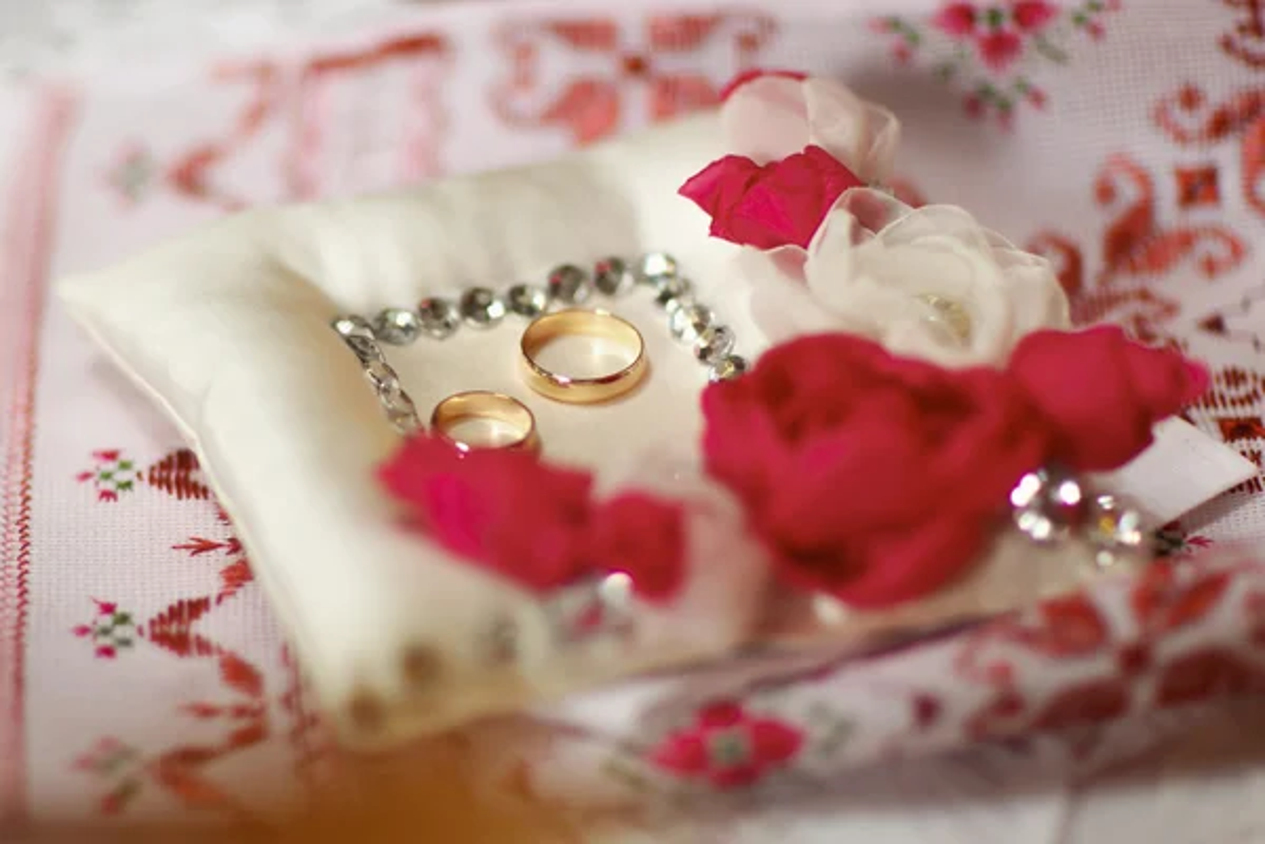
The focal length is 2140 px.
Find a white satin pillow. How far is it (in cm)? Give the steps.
Location: (332, 420)
Edge pixels: (62, 294), (1074, 581)
Size in the image = √((1074 - 62)² + (581 - 294)²) = 1052 px
Actual size ≈ 17.4 cm
Depth = focal length · actual size / size in the image = 2140 · 17.4 / 1052 = 35.4 cm
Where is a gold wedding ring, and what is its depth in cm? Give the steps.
Location: (582, 330)
Edge pixels: (523, 353), (644, 359)
Size in the image = √((644 - 523)² + (359 - 353)²) = 121 px
Actual size ≈ 2.1 cm
Depth = focal length · actual size / size in the image = 2140 · 2.1 / 121 = 37.1 cm
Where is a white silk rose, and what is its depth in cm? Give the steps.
Location: (905, 281)
Edge pixels: (745, 269), (1065, 298)
Size in the image = √((1065 - 745)² + (298 - 269)²) = 321 px
Actual size ≈ 5.2 cm
Depth = focal length · actual size / size in the image = 2140 · 5.2 / 321 = 34.7 cm
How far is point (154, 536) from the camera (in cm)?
37.1
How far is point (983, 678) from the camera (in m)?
0.314
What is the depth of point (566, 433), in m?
0.357
